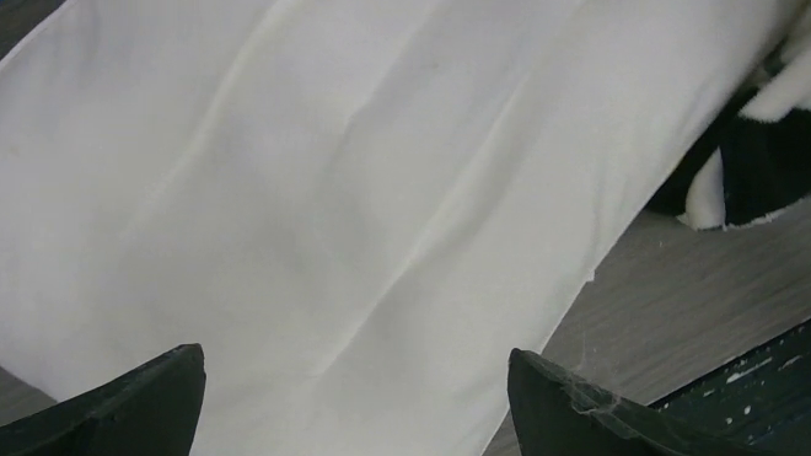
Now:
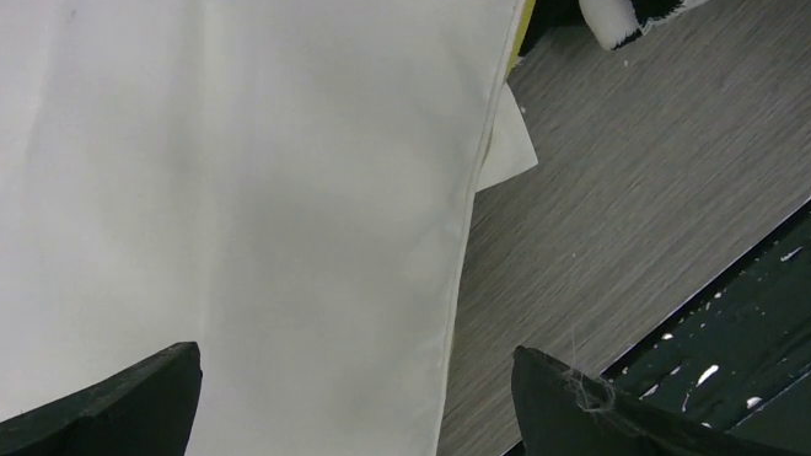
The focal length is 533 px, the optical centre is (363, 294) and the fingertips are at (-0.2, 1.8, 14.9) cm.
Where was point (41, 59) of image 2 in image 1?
[384, 73]
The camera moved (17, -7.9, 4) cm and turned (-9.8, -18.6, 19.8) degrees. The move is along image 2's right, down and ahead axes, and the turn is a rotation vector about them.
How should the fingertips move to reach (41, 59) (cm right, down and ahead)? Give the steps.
Same point in image 1: (384, 73)
Lens distortion: small
Corrected for the turn = (384, 73) rotated by (9.8, 18.6, -19.8) degrees = (466, -81)
Shift in x = 466 - 41 = 425 px
Pixels from centre = 466 - 363 = 103 px
Depth = (focal length * move right - pixels from centre * move ahead) / shift = (533 * 17 - 103 * 4) / 425 = (9061 - 412) / 425 = 8649 / 425 = 20.4 cm
Right of the camera ~ -12.5 cm
Down from the camera ~ -9.1 cm
From the fingertips = (right, down, depth) - fingertips = (-12.5, -9.1, 20.4) - (-0.2, 1.8, 14.9) = (-12.3, -10.9, 5.5) cm
If I closed now, would that point be between the fingertips? no
